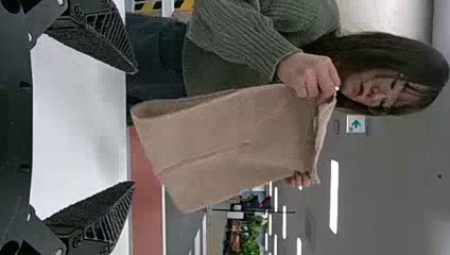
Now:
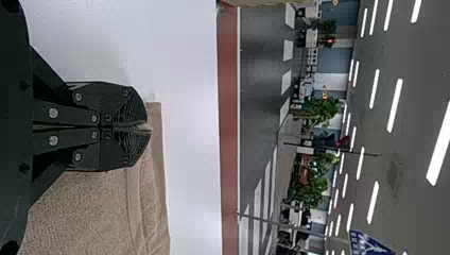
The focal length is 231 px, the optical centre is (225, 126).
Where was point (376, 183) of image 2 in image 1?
[298, 239]
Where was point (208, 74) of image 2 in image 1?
[118, 164]
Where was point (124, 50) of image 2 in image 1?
[63, 160]
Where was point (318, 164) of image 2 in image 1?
[249, 228]
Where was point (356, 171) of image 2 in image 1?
[282, 231]
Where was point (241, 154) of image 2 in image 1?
[167, 226]
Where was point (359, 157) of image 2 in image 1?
[282, 216]
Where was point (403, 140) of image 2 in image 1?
[311, 196]
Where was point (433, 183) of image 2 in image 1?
[335, 231]
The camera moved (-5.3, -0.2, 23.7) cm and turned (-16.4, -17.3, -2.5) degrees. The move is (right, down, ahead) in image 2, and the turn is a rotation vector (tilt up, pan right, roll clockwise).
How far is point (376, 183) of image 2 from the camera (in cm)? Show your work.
Same point in image 1: (298, 239)
Lens distortion: small
Without the rotation = (298, 239) rotated by (16.4, 17.3, 2.5) degrees = (369, 180)
Disparity in x = 369 - 376 = -7 px, too small to triangulate
Depth by eye ≈ 607.9 cm
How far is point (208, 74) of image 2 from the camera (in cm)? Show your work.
Same point in image 1: (118, 164)
Lens distortion: small
Without the rotation = (118, 164) rotated by (16.4, 17.3, 2.5) degrees = (195, 94)
Disparity in y = 94 - 74 = 20 px
Pixels from centre = 94 - 126 = -32 px
Depth = (focal length × move down - pixels from centre × move ahead) / disparity = (231 × (-0.2) - (-32) × 23.7) / 20 = (-46.2 - (-758.4)) / 20 = 712.2 / 20 = 35.6 cm
